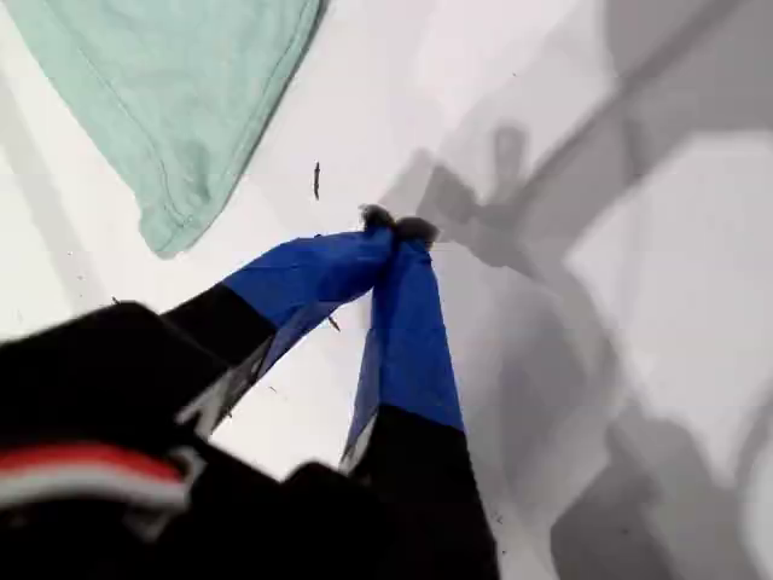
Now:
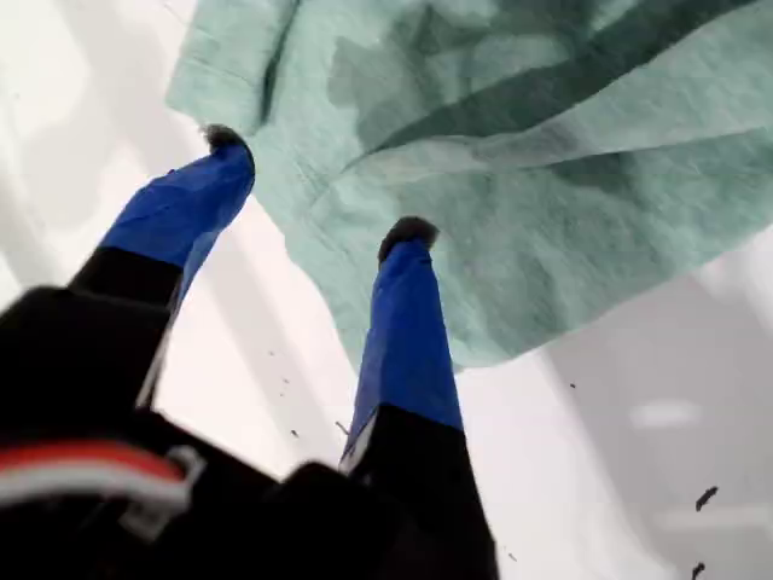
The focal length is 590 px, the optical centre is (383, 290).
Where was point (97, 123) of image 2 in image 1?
out of view
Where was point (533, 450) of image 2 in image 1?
[228, 256]
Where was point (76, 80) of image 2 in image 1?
out of view
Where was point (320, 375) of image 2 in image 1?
[85, 270]
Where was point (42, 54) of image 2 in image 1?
out of view
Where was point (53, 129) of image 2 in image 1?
out of view
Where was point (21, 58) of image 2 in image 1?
out of view
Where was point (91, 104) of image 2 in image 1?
out of view
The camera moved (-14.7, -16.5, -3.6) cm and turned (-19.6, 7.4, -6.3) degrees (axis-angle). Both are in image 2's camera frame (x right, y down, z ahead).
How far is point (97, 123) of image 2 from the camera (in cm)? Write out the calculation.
In image 1: out of view, so can't triangulate
Estimated depth ≈ 30.4 cm
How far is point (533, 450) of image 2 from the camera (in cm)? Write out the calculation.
In image 1: (228, 256)
Lens distortion: small
Corrected for the turn = (228, 256) rotated by (19.6, -7.4, 6.3) degrees = (142, 9)
Disparity in y = 9 − 450 = -441 px
Pixels from centre = 9 − 290 = -281 px
Depth = (focal length × move down − pixels from centre × move ahead) ÷ disparity = (590 × (-16.5) − (-281) × (-3.6)) ÷ (-441) = (-9735 − 1011.6) ÷ (-441) = -10746.6 ÷ (-441) = 24.4 cm
